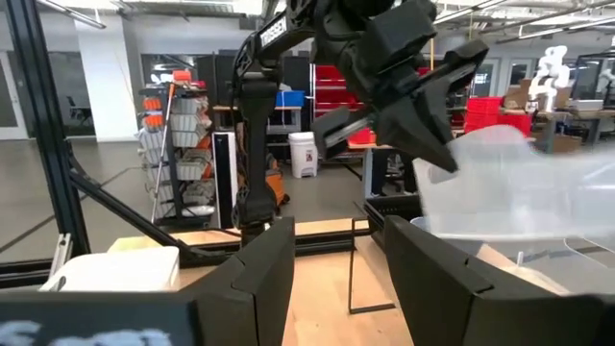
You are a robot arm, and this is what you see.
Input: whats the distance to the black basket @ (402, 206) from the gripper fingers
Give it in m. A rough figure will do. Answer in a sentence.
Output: It measures 0.42 m.
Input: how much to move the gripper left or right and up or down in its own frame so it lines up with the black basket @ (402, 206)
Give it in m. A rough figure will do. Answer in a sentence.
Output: Move 0.14 m to the right and 0.17 m down.
